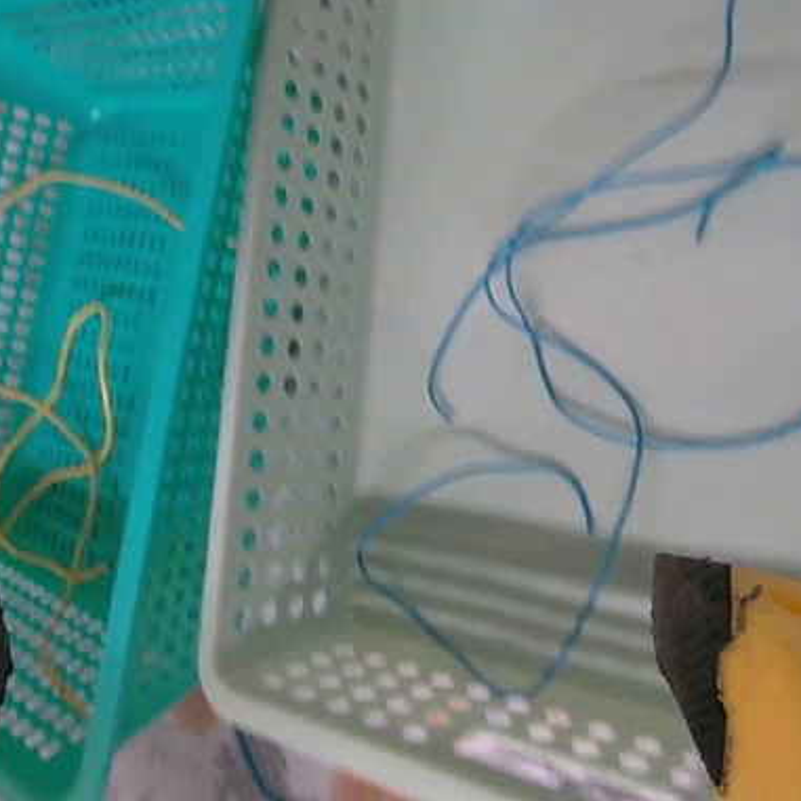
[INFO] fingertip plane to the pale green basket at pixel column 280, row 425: 8.0 in
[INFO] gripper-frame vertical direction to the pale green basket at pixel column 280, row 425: Down
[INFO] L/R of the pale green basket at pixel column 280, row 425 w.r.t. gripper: Left
